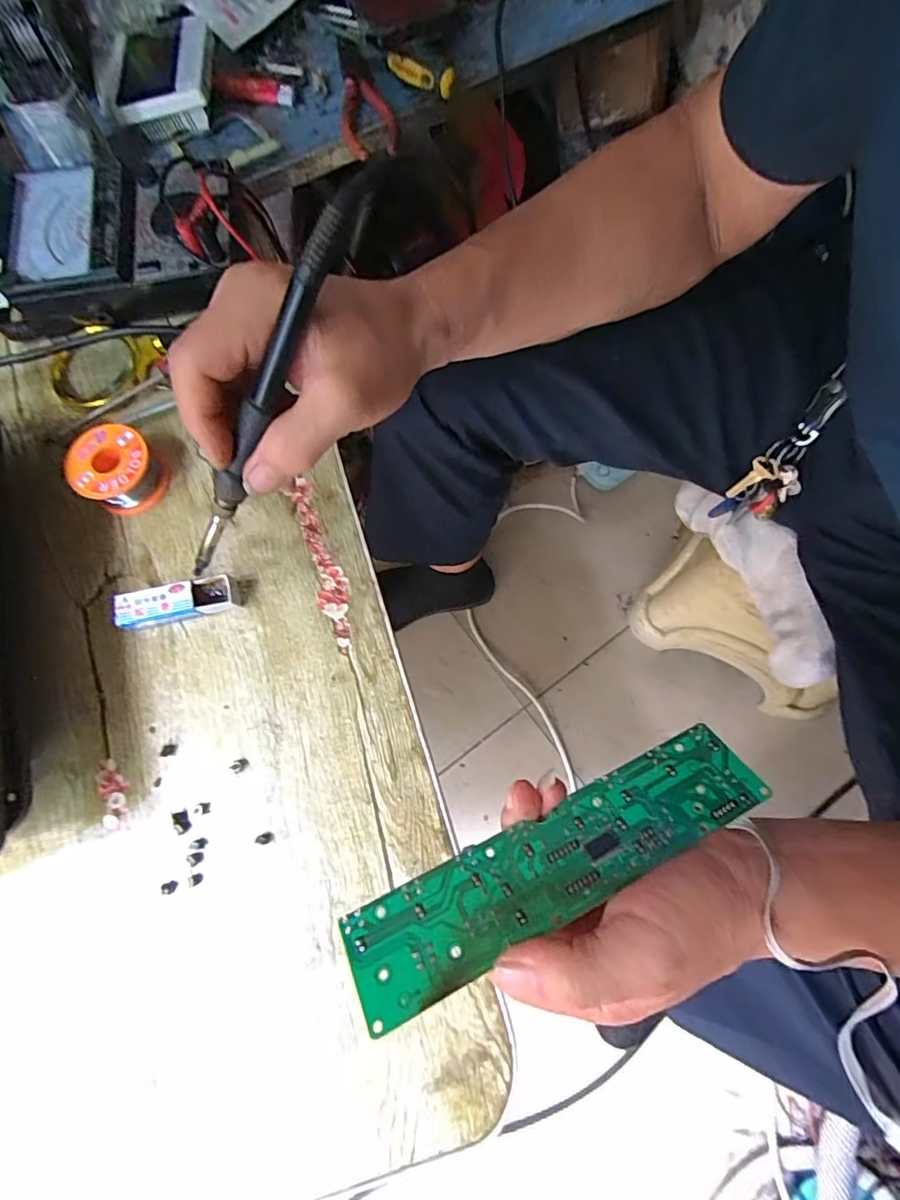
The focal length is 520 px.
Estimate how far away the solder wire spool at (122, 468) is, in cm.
35.8
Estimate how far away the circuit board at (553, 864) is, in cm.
24.3
